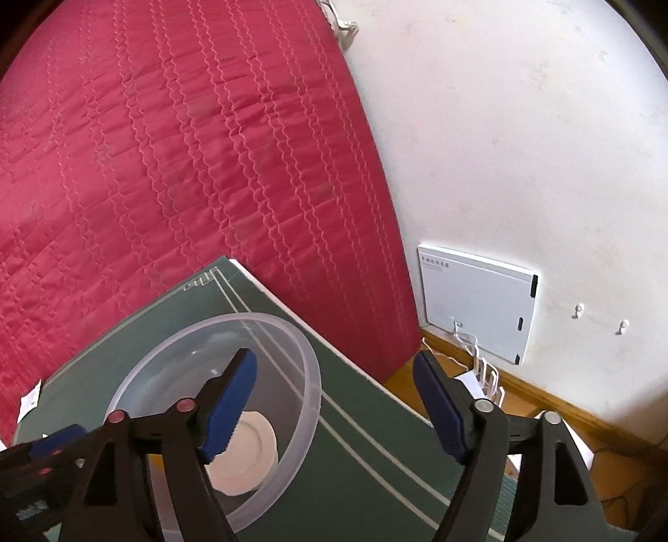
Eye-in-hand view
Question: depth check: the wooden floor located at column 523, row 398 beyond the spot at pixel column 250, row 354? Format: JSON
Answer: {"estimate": true}

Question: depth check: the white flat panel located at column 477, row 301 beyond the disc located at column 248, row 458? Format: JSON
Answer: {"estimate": true}

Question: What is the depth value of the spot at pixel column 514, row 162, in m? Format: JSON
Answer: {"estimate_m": 0.429}

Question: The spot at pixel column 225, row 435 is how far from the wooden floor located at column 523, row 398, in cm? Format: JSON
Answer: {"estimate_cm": 95.5}

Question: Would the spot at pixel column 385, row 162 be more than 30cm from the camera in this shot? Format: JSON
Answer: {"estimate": true}

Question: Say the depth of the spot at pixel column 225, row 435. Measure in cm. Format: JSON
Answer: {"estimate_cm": 6.9}

